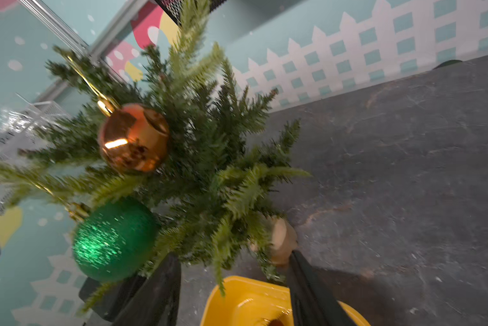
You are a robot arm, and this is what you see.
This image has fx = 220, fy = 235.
To place a caption next to the copper ball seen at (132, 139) outside the gap between the copper ball and the gripper, should it sit to the left or right of the copper ball? -> left
If the robot must leave behind whichever item appears nearer the top of the photo, which of the green ornament or the copper ball does it take? -> the green ornament
